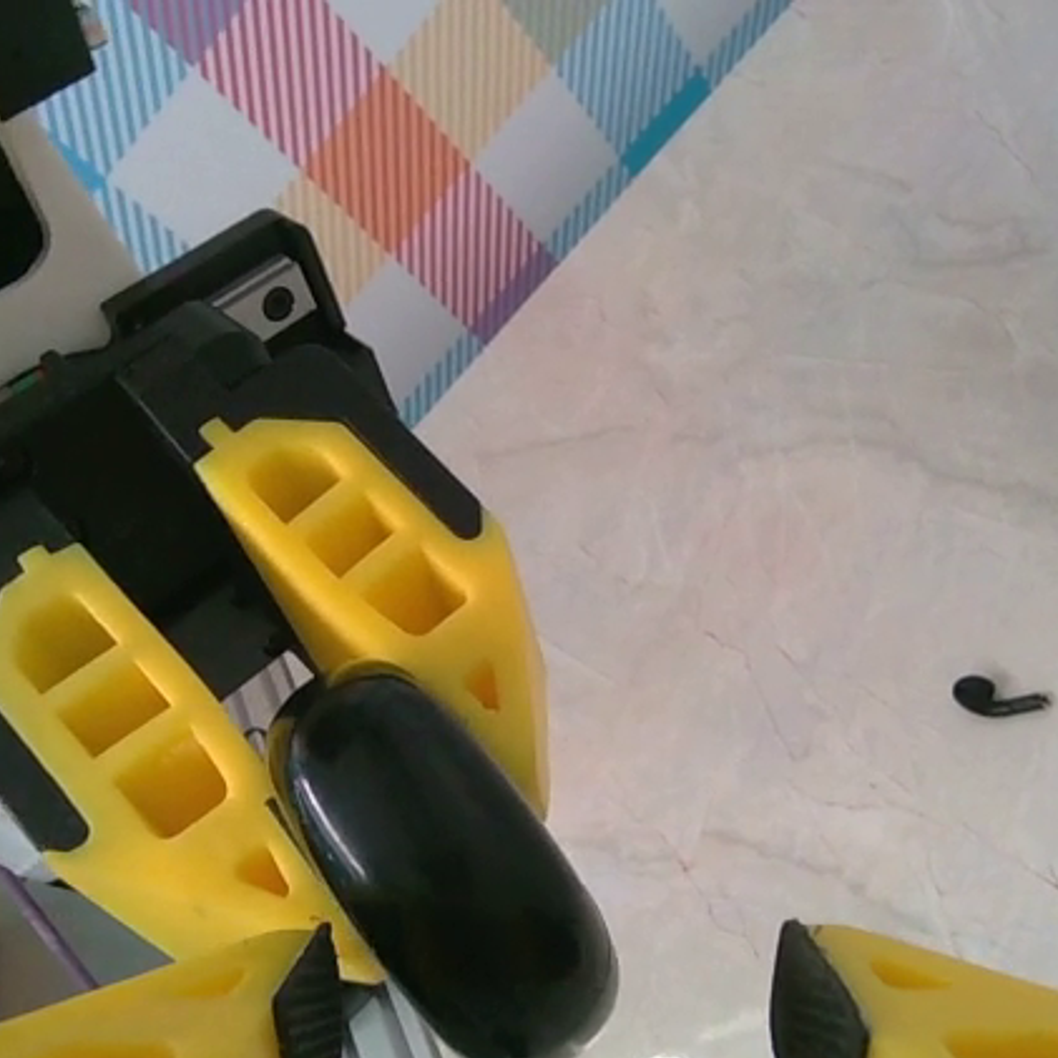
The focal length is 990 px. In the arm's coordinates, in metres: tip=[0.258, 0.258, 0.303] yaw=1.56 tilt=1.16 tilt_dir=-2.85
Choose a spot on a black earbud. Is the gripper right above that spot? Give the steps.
Black earbud: pixel (973, 692)
Where the gripper would land: (588, 991)
Error right in the picture ≈ 0.001 m
Error up in the picture ≈ 0.163 m
Picture right, in the arm's axes = (cos(yaw), sin(yaw)) = (cos(1.56), sin(1.56)) = (0.011, 1.000)
Picture up, in the arm's axes = (-sin(yaw), cos(yaw)) = (-1.000, 0.011)
Move = error right * picture right + error up * picture up = 0.001 * (0.011, 1.000) + 0.163 * (-1.000, 0.011) = (-0.163, 0.003) m
Target = tip + move = (0.258, 0.258) + (-0.163, 0.003) = (0.095, 0.261) m
Distance to move = sqrt((-0.163)^2 + 0.003^2) = 0.163 m
Lined up (within 0.02 m)? 0.163 >= 0.02, so no
